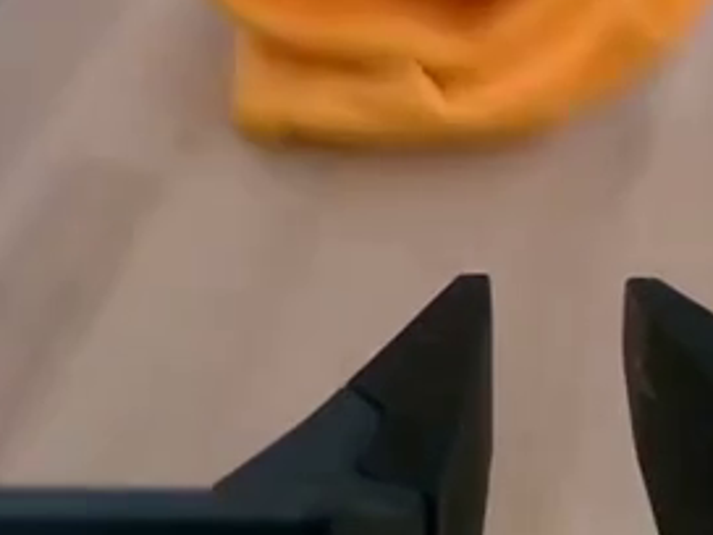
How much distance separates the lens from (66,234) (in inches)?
10.44

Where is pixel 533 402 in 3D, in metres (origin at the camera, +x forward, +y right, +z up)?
(0.250, 0.052, -0.039)

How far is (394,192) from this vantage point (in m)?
0.279

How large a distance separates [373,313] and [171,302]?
0.191 feet

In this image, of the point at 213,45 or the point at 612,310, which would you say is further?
the point at 213,45

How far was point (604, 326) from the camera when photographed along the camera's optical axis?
26.3cm

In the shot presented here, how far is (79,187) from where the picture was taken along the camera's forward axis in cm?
27.2

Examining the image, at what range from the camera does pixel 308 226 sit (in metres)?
0.272

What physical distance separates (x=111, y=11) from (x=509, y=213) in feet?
0.509

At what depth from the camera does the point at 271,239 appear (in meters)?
0.269

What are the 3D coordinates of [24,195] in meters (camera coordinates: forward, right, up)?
(0.270, -0.098, 0.022)

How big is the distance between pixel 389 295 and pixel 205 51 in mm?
110

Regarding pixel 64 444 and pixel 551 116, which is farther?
pixel 551 116

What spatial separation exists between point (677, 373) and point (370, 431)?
3.2cm

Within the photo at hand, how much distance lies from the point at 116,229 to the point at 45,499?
9.24 inches

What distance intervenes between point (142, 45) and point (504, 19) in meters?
0.124

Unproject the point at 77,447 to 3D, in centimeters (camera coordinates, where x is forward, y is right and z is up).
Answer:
(23.9, -7.2, -4.6)

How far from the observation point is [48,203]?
0.269 meters

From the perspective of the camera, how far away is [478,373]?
0.291 ft

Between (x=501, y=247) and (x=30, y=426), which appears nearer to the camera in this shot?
(x=30, y=426)

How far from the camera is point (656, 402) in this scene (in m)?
0.088
